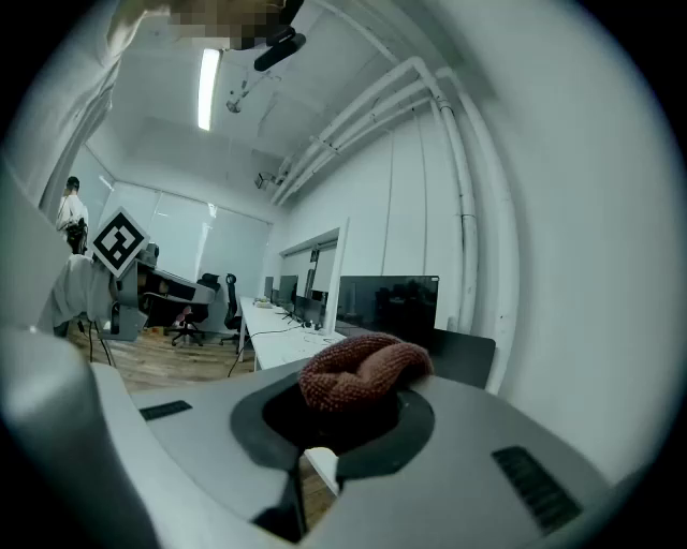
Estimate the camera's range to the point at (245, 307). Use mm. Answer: roughly 1806 millimeters
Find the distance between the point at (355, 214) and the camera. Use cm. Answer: roughly 147.1 centimeters
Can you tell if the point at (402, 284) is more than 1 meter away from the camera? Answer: nope
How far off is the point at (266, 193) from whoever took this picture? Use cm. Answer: roughly 308.7 centimeters
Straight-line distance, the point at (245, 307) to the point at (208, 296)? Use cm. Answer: roughly 190.0 centimeters
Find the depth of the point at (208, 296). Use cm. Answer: roughly 21.0 centimeters
